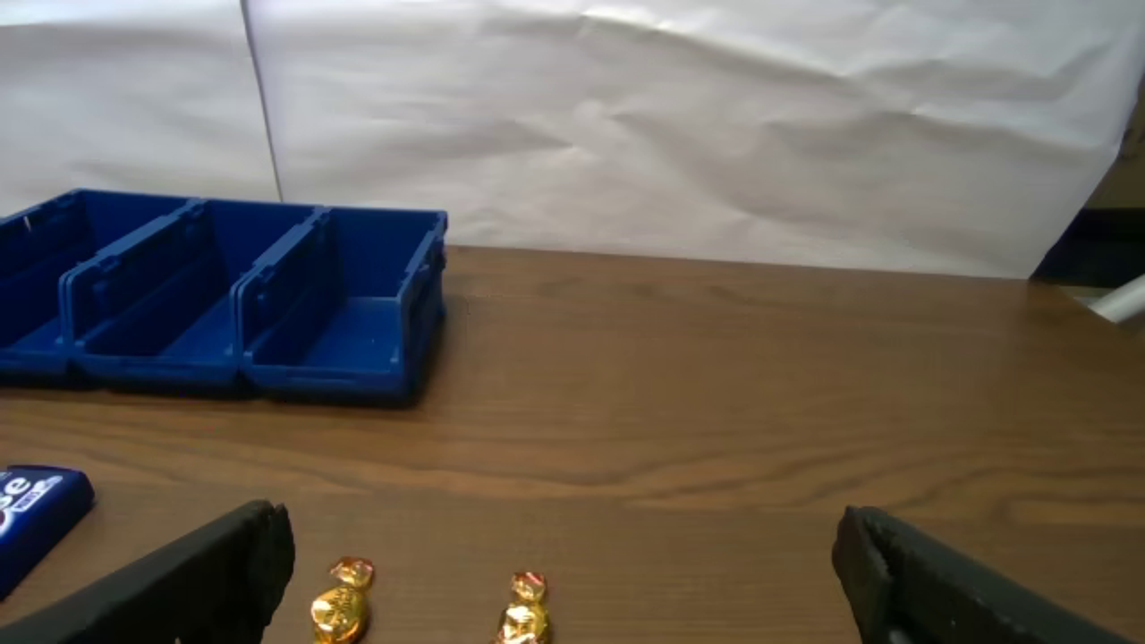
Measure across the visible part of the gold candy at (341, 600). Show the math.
Real size ≈ 2.0 cm
Edge pixels: (318, 598), (367, 603)
Apparent size = √((367 − 318)² + (603 − 598)²) = 49 px
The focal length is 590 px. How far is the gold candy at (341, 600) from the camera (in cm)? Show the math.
Distance from the camera = focal length × real size ÷ apparent size = 590 × 2.0 ÷ 49 = 24.1 cm
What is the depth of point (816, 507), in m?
0.326
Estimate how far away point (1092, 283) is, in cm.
80.6
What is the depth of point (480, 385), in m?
0.407
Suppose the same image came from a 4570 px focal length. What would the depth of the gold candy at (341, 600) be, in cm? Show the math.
Distance from the camera = focal length × real size ÷ apparent size = 4570 × 2.0 ÷ 49 = 186.5 cm
